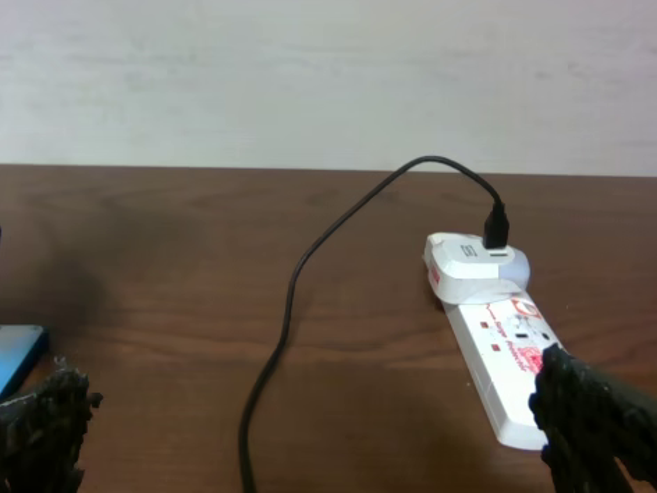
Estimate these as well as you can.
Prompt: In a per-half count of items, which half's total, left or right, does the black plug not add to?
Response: left

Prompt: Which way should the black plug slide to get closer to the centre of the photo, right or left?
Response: left

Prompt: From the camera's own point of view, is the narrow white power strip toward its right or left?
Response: right

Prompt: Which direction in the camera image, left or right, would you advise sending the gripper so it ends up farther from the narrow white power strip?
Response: left

